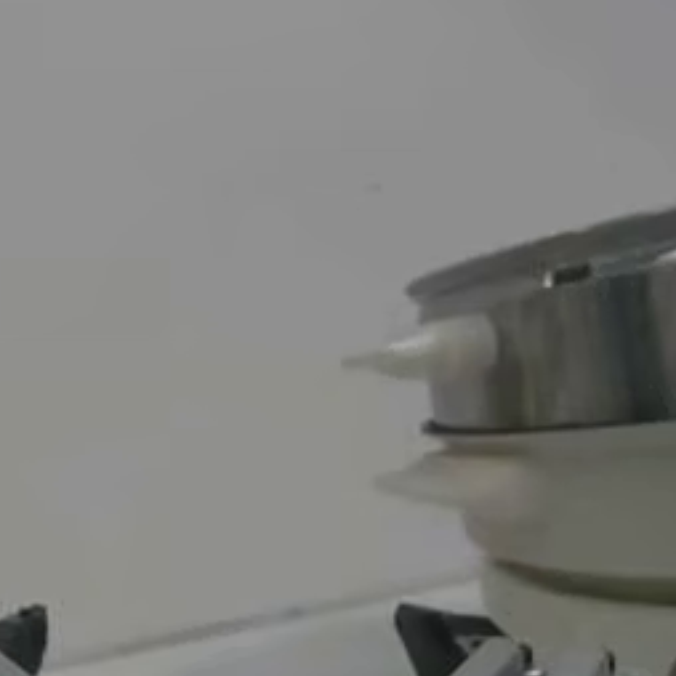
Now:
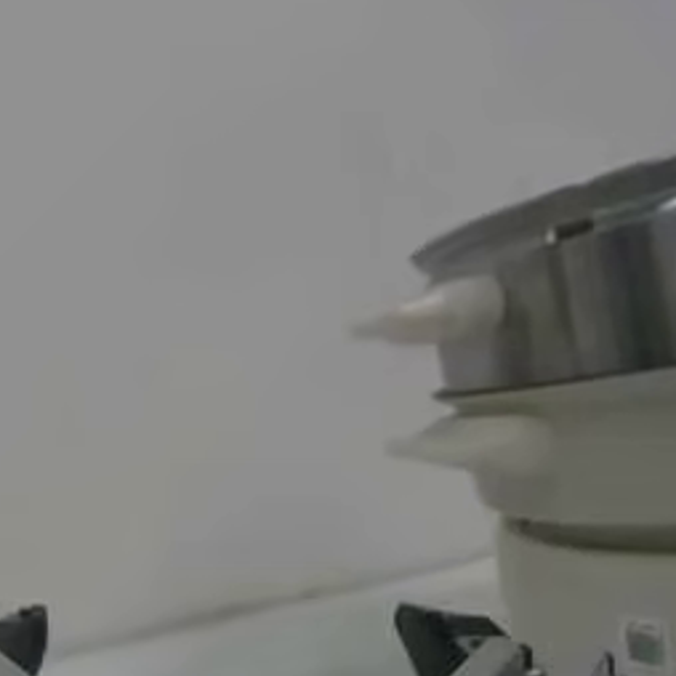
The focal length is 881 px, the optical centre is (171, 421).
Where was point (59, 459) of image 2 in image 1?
[42, 473]
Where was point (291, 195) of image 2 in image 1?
[283, 215]
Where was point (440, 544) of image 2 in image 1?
[422, 570]
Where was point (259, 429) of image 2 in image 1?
[244, 450]
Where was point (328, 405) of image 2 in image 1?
[314, 428]
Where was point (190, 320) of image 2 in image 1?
[178, 338]
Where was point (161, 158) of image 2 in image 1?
[153, 173]
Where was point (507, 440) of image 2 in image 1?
[497, 483]
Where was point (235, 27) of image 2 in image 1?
[231, 45]
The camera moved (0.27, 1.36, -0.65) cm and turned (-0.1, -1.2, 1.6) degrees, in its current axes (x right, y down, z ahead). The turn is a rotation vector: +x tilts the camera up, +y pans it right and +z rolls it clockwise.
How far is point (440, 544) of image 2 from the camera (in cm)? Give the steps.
Same point in image 1: (422, 570)
Lens distortion: small
Without the rotation = (422, 570) rotated by (0.1, 1.2, -1.6) degrees = (446, 562)
Disparity in y = 562 - 544 = 18 px
Pixels from centre = 562 - 421 = 141 px
Depth = (focal length * move down - pixels from centre * move ahead) / disparity = (881 * 1.36 - 141 * (-0.65)) / 18 = (1198.16 - (-91.65)) / 18 = 1289.81 / 18 = 71.7 cm
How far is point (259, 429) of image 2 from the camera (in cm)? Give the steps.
Same point in image 1: (244, 450)
Lens distortion: small
Without the rotation = (244, 450) rotated by (0.1, 1.2, -1.6) degrees = (263, 446)
Disparity in y = 446 - 429 = 17 px
Pixels from centre = 446 - 421 = 25 px
Depth = (focal length * move down - pixels from centre * move ahead) / disparity = (881 * 1.36 - 25 * (-0.65)) / 17 = (1198.16 - (-16.25)) / 17 = 1214.41 / 17 = 71.4 cm
